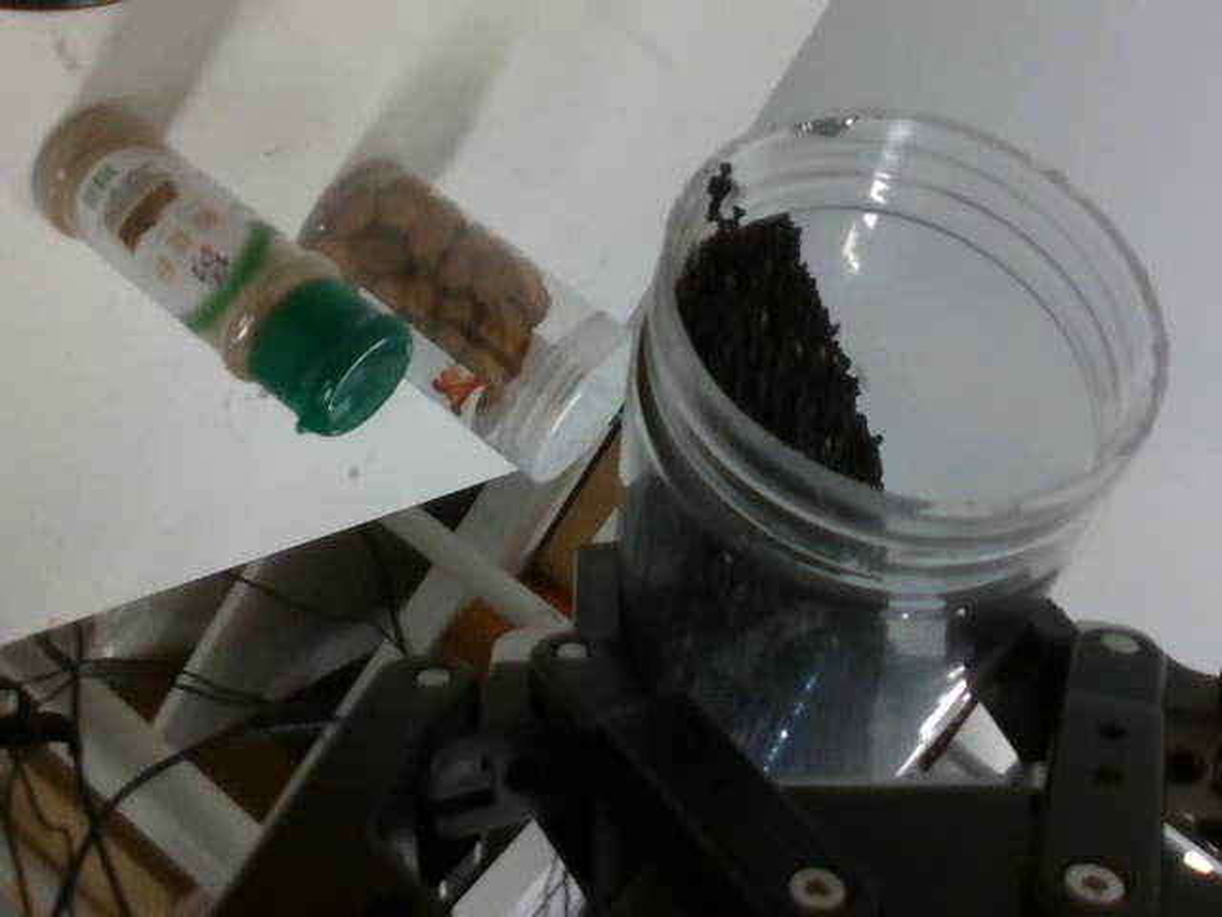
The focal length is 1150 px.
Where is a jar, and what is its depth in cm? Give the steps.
Position in the image: (273, 306)
Opposite edges: (56, 130), (382, 401)
Apparent span = √((382 − 56)² + (401 − 130)²) = 424 px
Actual span ≈ 10.7 cm
Distance from the camera = focal length × actual span ÷ apparent span = 1150 × 10.7 ÷ 424 = 29.0 cm
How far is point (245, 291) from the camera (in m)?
0.28
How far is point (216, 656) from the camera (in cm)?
148.5
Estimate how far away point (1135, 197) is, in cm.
78.3
